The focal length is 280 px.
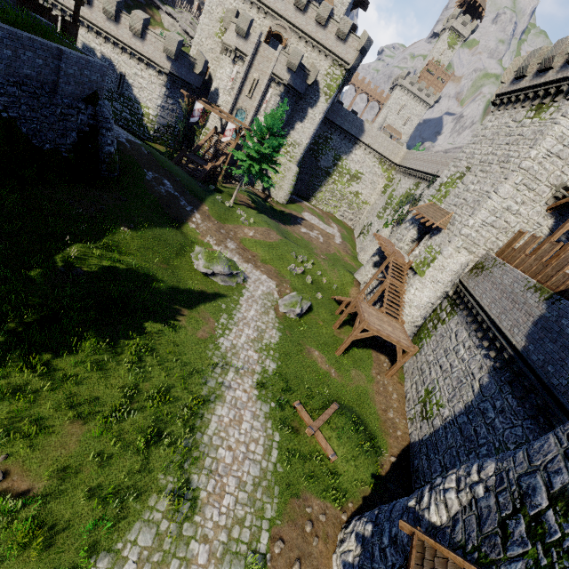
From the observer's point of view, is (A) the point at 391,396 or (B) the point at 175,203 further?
(B) the point at 175,203

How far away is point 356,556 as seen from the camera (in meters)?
9.13

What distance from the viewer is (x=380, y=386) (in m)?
18.5

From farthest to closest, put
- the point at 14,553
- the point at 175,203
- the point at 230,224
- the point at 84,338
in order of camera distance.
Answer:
the point at 230,224
the point at 175,203
the point at 84,338
the point at 14,553

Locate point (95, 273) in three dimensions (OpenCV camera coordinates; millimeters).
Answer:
(-8846, -520, 13320)

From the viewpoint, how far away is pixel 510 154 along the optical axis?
1923 centimetres

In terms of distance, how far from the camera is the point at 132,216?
17844mm

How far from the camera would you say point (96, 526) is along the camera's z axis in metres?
7.42

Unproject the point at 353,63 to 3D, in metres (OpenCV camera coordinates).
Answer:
(8.92, -28.59, 36.81)

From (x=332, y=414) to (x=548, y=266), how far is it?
43.8 feet

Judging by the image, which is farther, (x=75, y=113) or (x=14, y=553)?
(x=75, y=113)

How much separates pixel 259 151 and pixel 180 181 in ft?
29.3

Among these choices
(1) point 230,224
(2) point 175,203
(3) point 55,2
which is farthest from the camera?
(3) point 55,2

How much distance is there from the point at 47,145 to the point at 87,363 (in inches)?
480

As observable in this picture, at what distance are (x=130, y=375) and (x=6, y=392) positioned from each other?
11.1ft

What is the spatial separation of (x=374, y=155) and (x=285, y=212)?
2085 centimetres

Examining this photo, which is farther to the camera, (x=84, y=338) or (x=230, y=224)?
(x=230, y=224)

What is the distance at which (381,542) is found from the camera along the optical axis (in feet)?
28.6

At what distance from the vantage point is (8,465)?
24.6ft

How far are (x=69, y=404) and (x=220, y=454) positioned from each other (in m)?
5.31

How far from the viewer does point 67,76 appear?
14383mm

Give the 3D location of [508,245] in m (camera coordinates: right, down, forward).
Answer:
(15.23, -2.62, 19.30)

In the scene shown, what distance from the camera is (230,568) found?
26.6ft
